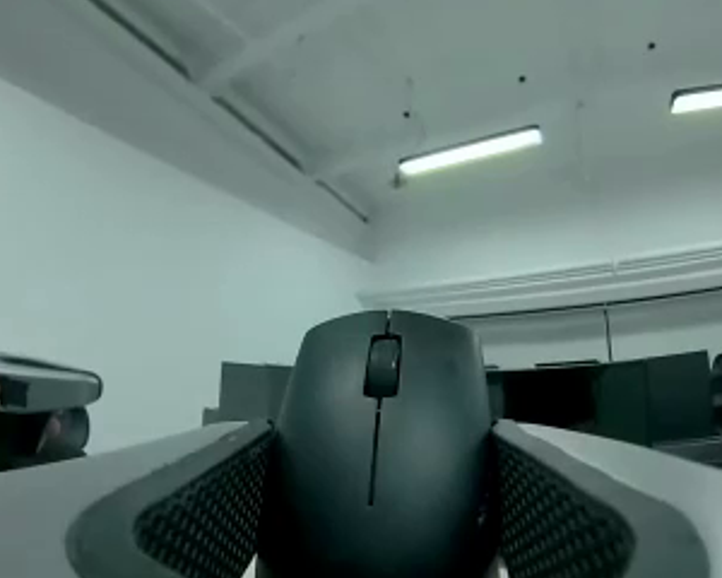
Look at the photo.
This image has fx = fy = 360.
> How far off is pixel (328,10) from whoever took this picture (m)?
1.935 meters
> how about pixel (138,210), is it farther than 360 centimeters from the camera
no
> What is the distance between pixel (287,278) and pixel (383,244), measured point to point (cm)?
172.5 centimeters
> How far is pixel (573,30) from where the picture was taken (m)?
1.967 meters
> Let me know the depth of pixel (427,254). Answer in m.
4.342 meters
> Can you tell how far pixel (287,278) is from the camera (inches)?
132.6 inches
